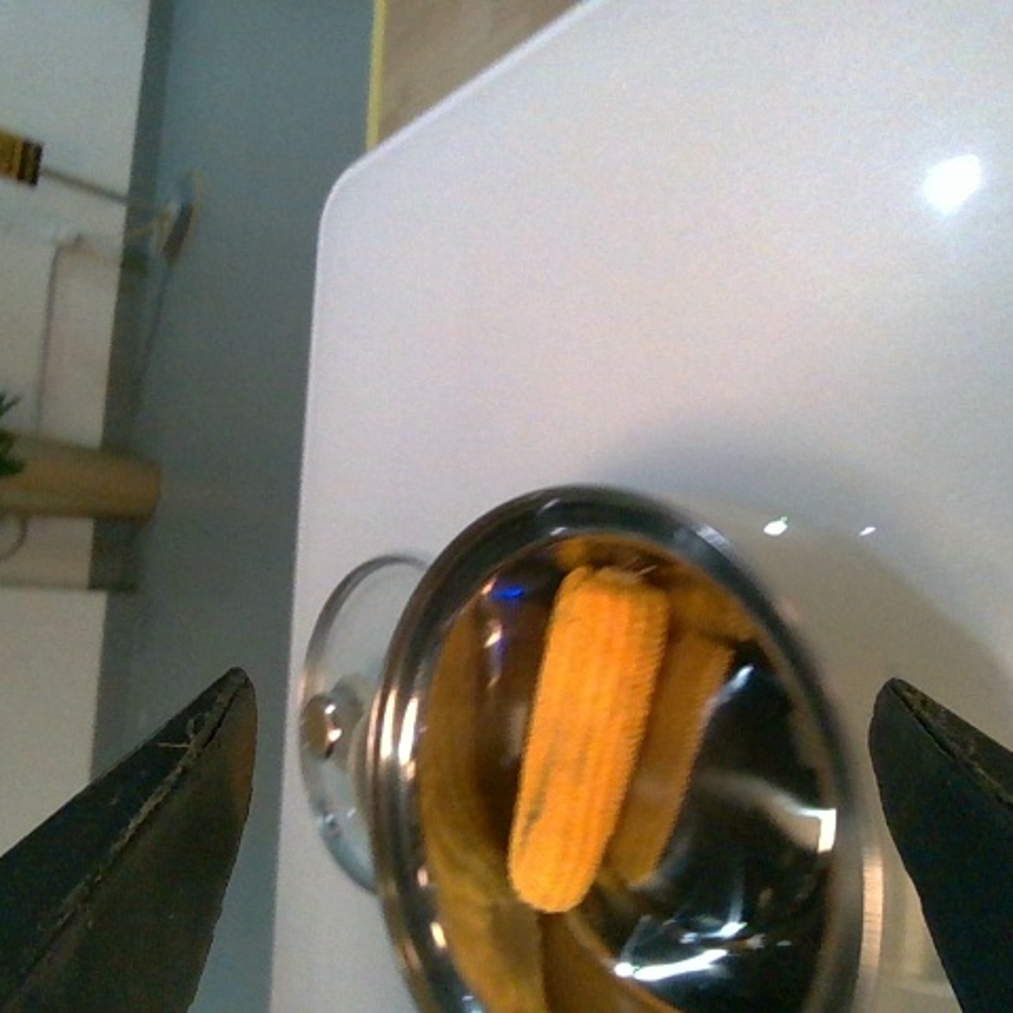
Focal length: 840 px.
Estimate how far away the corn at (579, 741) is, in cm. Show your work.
Physical span ≈ 14.6 cm
Opposite edges: (538, 909), (622, 571)
Span in the image = √((622 - 538)² + (909 - 571)²) = 348 px
Distance from the camera = focal length · physical span / span in the image = 840 · 14.6 / 348 = 35.2 cm
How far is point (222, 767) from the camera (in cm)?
8.9
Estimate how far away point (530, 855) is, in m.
0.35
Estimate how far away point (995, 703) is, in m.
0.33
